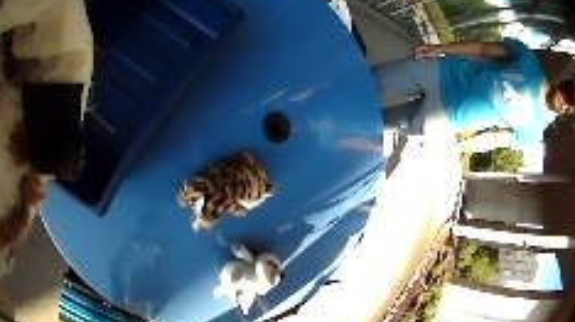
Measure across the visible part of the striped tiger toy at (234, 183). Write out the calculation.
Real size ~ 14.5 cm
Opposite edges: (192, 211), (263, 166)
Size in the image = sqrt((263 - 192)**2 + (211 - 166)**2) = 84 px
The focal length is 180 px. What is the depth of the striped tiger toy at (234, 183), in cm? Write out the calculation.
Distance = focal length * real size / size in the image = 180 * 14.5 / 84 = 31.1 cm
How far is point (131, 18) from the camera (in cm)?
24.9
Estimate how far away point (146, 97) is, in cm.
28.3
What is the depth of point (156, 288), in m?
0.293
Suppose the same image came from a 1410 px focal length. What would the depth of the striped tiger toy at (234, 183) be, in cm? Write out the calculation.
Distance = focal length * real size / size in the image = 1410 * 14.5 / 84 = 243.4 cm
